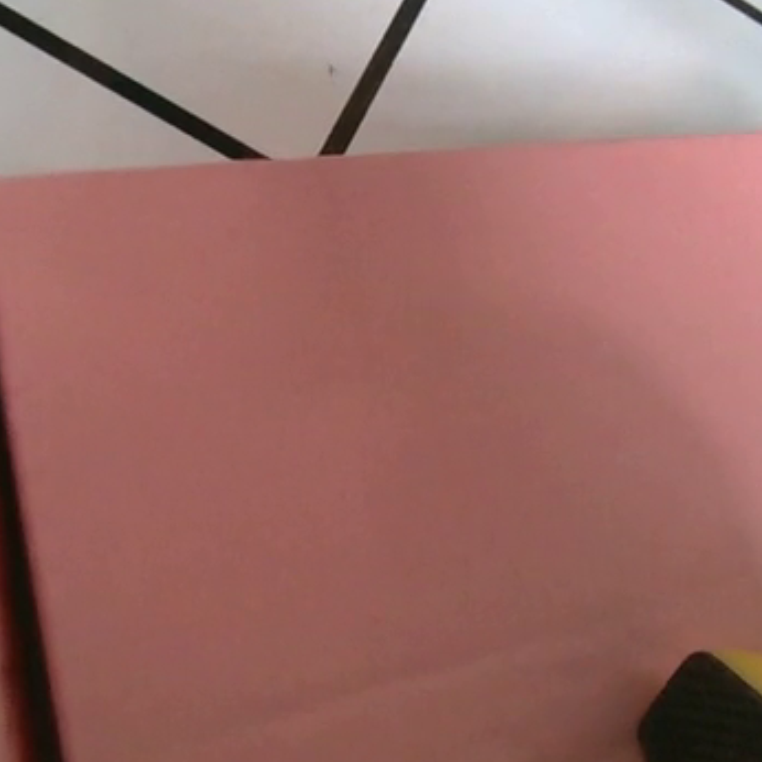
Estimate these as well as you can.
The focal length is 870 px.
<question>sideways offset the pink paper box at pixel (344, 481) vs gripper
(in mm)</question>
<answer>4 right</answer>
